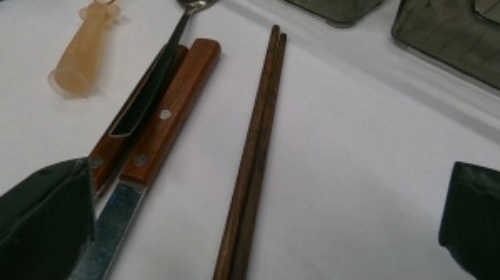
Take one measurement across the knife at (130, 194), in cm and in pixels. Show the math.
True span ≈ 1.3 cm
Edge pixels: (115, 187), (141, 200)
Span in pixels = √((141 - 115)² + (200 - 187)²) = 29 px
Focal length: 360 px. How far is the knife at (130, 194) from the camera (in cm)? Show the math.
Depth = focal length × true span / span in pixels = 360 × 1.3 / 29 = 16.1 cm
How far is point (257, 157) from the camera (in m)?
0.161
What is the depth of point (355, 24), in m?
0.223
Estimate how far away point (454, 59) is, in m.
0.186
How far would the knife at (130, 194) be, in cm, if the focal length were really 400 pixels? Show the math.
Depth = focal length × true span / span in pixels = 400 × 1.3 / 29 = 17.9 cm
